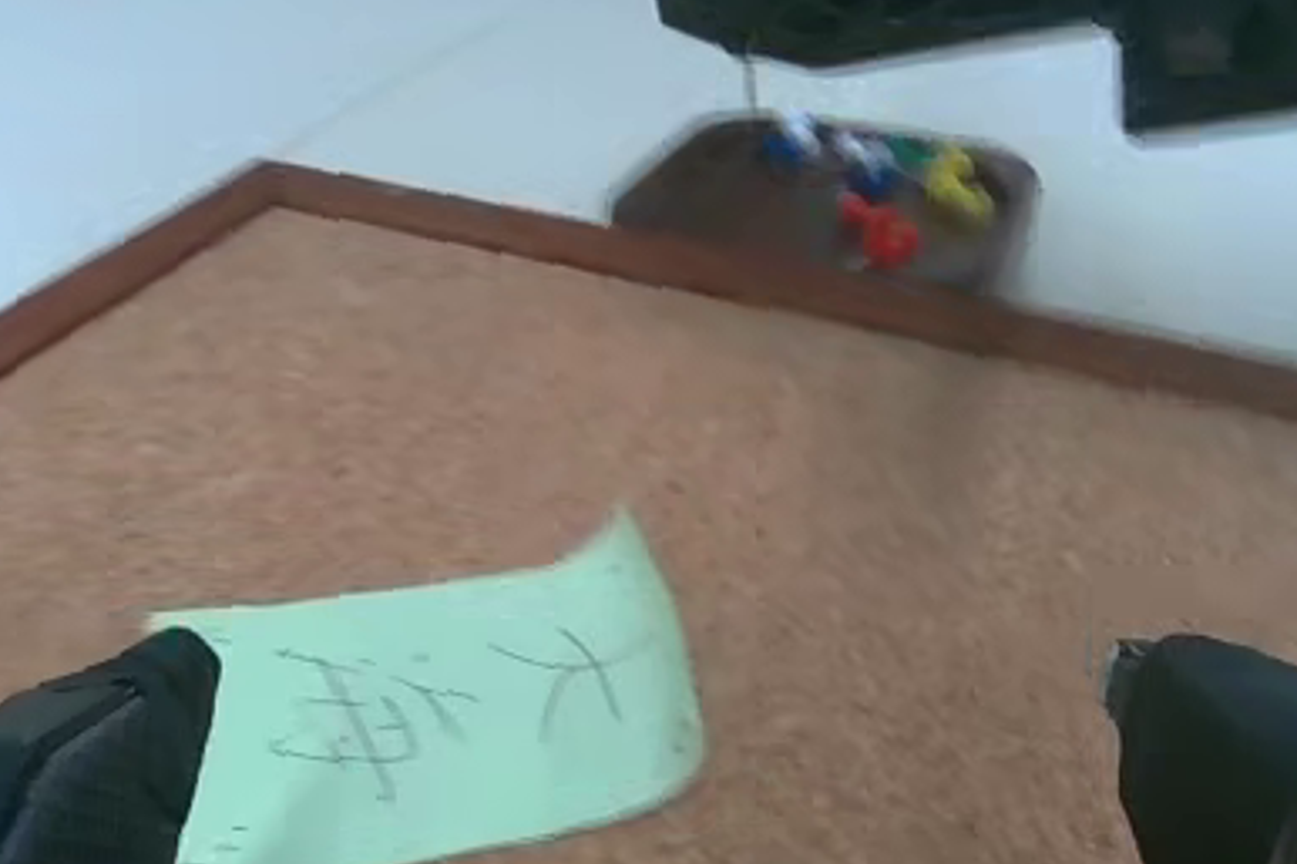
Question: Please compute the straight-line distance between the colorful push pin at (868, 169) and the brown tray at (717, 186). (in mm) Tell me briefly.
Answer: Best guess: 37 mm.

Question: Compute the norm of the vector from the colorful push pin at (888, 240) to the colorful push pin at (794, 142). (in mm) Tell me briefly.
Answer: Somewhere around 59 mm.

